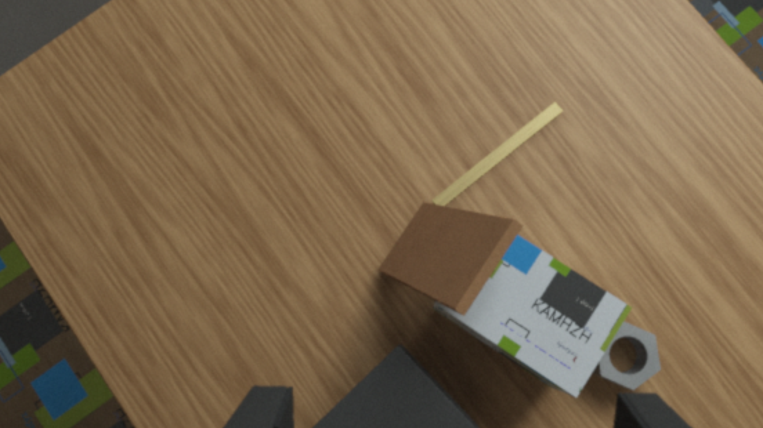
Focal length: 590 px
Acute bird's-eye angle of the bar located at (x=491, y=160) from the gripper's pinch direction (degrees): 40°
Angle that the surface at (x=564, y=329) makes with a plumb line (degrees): 90°
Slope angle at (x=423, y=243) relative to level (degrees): 60°
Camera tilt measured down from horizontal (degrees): 78°
